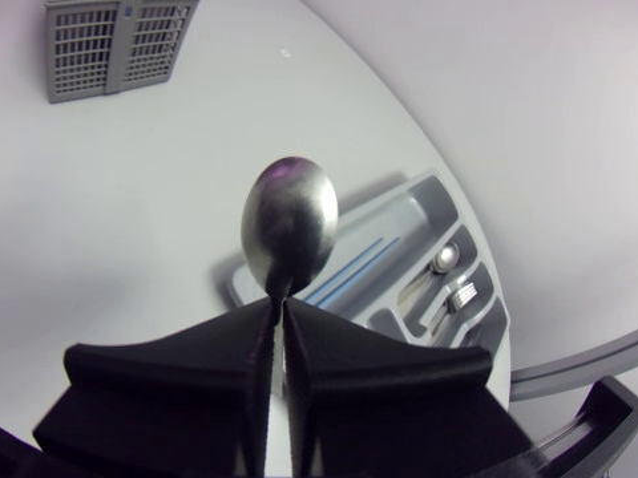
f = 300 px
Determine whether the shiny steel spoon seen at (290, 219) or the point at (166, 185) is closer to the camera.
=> The nearer one is the shiny steel spoon seen at (290, 219).
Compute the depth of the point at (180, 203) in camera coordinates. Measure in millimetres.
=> Close to 241 millimetres.
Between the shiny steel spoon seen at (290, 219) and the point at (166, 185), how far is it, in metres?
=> Roughly 0.194 metres.
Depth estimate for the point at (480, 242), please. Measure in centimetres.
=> It's about 58.3 centimetres away.
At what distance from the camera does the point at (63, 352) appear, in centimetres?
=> Close to 14.2 centimetres.
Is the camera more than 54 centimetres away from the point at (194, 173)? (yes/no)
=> No
